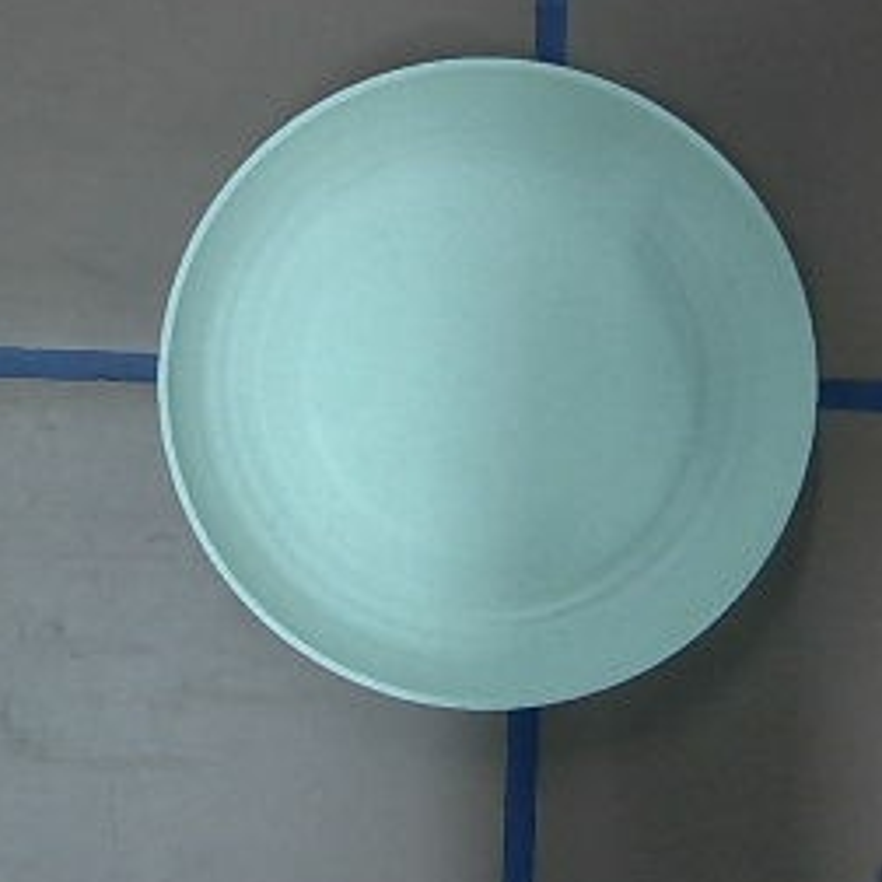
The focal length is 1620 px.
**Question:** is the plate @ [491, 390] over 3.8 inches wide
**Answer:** Yes.

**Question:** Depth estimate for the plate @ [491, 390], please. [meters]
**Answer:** 0.519

